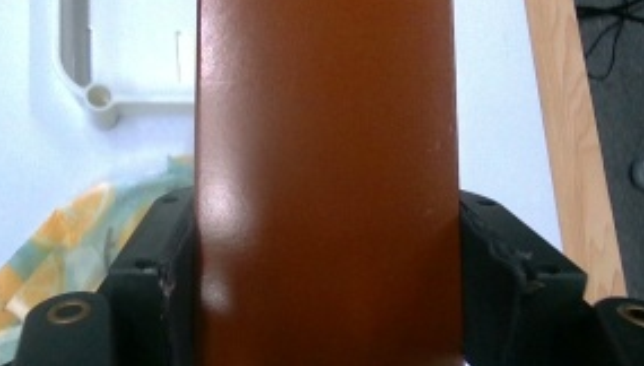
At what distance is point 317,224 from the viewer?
7.6 centimetres

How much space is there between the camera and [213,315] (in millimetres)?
75

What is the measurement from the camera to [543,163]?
406 millimetres

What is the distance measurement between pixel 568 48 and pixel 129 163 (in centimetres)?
39.9

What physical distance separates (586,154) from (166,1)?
1.226ft

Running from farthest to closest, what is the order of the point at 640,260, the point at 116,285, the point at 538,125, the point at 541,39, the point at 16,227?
1. the point at 640,260
2. the point at 541,39
3. the point at 538,125
4. the point at 16,227
5. the point at 116,285

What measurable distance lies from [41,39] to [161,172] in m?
0.12

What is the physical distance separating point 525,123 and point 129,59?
301 mm

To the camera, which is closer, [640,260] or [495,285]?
[495,285]

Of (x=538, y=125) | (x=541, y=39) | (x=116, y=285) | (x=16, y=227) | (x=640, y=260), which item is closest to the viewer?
(x=116, y=285)

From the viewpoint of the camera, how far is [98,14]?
0.30m

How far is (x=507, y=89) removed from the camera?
0.41 metres

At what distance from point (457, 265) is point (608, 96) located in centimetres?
153.1

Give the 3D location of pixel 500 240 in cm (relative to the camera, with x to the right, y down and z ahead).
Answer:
(2.6, 0.8, 7.4)

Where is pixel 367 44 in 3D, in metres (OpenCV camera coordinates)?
(0.007, -0.022, 0.081)

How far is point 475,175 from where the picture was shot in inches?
15.02

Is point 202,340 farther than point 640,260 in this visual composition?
No

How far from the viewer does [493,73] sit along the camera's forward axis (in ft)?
1.33

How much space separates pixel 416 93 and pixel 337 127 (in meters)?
0.01

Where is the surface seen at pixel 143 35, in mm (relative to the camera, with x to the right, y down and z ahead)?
(-113, -94, 305)

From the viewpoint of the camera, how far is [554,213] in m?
0.40

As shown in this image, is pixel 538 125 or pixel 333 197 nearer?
pixel 333 197

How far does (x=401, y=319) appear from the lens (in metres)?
0.08
